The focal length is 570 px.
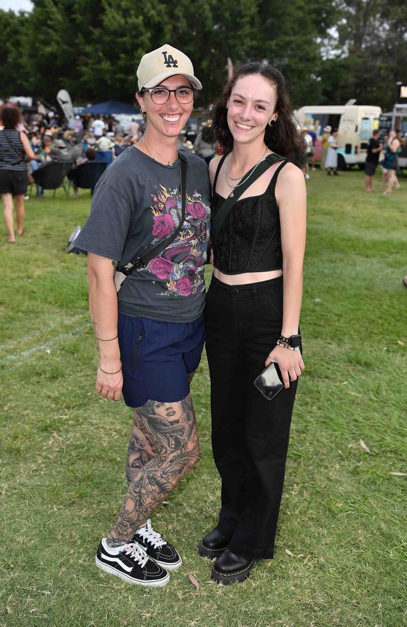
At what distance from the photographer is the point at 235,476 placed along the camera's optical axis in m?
2.76

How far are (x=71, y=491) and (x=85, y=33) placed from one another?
133 ft

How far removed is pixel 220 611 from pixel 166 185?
181 centimetres

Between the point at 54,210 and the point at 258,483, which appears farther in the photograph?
the point at 54,210

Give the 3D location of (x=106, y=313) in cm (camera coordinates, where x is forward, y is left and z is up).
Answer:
(225, 38, 0)

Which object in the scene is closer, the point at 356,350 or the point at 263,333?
the point at 263,333

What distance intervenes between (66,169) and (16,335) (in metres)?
9.04

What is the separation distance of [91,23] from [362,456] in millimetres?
40708

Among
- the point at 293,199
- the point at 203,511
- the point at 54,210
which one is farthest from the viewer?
the point at 54,210

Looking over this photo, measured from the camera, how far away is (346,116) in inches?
985

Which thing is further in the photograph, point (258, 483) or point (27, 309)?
point (27, 309)

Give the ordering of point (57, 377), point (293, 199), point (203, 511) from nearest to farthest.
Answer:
point (293, 199) → point (203, 511) → point (57, 377)

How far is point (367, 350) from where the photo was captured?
523cm

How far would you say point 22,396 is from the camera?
4.30 m

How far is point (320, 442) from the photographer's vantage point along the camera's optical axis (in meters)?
3.77

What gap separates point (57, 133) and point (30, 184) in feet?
40.2

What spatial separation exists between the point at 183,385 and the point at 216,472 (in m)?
1.22

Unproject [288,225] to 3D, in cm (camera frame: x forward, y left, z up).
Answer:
(220, -33, 34)

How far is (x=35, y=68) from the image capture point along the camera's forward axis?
42.0 meters

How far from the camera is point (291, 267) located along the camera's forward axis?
2238mm

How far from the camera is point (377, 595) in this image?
2.57m

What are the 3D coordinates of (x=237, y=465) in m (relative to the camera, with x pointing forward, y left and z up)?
(2.75, -0.16, -0.73)

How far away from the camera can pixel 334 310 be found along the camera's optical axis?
248 inches
